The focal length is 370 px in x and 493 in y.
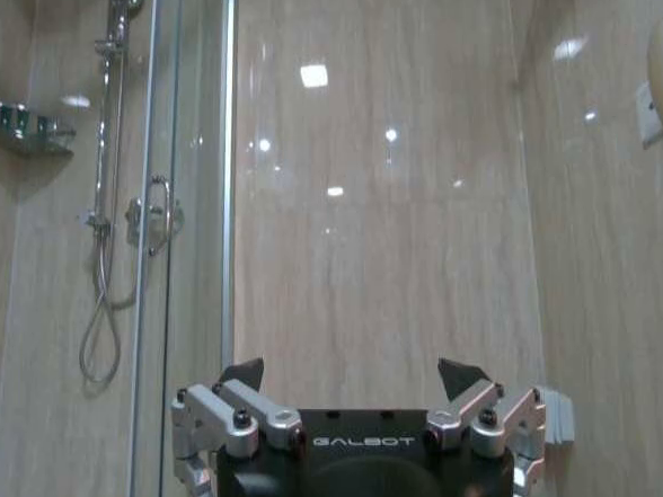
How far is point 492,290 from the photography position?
130.2cm

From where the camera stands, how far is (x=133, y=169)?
4.823 ft

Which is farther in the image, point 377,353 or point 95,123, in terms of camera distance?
point 95,123

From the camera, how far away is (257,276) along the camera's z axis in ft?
4.501

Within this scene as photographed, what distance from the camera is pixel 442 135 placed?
139.4 centimetres

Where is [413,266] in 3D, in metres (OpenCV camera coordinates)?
(0.298, 0.048, 1.337)

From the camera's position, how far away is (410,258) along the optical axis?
4.402ft

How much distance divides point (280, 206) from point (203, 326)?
1.426ft

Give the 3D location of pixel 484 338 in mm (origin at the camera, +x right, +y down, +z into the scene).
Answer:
(536, 236, 1281)

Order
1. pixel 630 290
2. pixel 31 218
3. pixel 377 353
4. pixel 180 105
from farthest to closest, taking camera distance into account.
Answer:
pixel 31 218
pixel 377 353
pixel 180 105
pixel 630 290

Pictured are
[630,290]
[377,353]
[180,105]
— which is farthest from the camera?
[377,353]

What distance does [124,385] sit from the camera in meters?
1.321

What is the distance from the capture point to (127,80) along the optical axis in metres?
1.516

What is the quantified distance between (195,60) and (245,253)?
1.759 feet

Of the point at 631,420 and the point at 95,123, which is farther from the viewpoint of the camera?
the point at 95,123

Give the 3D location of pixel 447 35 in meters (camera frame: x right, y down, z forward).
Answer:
(0.458, -0.633, 1.443)

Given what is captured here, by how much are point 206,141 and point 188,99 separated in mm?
180

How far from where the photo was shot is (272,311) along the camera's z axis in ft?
4.428

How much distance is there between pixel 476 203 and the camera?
1350 millimetres

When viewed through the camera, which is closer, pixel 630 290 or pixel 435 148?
pixel 630 290

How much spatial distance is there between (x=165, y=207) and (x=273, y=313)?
496 mm

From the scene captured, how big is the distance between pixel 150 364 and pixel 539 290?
4.075 ft

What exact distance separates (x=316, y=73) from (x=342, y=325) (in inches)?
29.57
